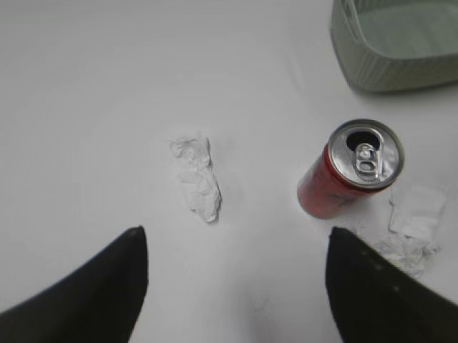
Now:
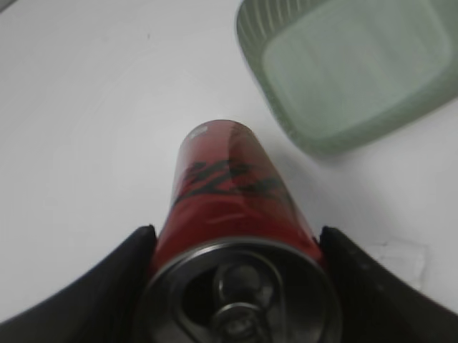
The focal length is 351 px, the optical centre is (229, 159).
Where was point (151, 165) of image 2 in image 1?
[229, 69]
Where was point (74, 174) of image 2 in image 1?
[164, 59]
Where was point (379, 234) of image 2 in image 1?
[412, 172]
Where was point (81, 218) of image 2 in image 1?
[156, 92]
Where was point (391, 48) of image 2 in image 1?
[447, 38]
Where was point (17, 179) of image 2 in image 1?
[116, 51]
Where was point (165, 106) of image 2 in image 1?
[255, 32]
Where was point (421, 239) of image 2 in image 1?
[449, 187]
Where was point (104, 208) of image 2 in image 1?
[179, 90]
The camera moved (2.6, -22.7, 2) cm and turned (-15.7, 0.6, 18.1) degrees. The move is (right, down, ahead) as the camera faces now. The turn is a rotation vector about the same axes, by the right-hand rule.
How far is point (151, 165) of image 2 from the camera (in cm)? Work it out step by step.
In image 1: (229, 69)
Lens distortion: small
Without the rotation = (229, 69) rotated by (15.7, -0.6, -18.1) degrees = (178, -37)
Parallax in y = -37 - 165 = -202 px
Pixels from centre = -37 - 159 = -196 px
Depth = (focal length · move down - pixels from centre · move ahead) / parallax = (351 · (-22.7) - (-196) · 2) / (-202) = (-7967.7 - (-392)) / (-202) = -7575.7 / (-202) = 37.5 cm
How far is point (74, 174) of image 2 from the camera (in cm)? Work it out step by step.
In image 1: (164, 59)
Lens distortion: small
Without the rotation = (164, 59) rotated by (15.7, -0.6, -18.1) degrees = (105, -25)
Parallax in y = -25 - 174 = -199 px
Pixels from centre = -25 - 159 = -184 px
Depth = (focal length · move down - pixels from centre · move ahead) / parallax = (351 · (-22.7) - (-184) · 2) / (-199) = (-7967.7 - (-368)) / (-199) = -7599.7 / (-199) = 38.2 cm
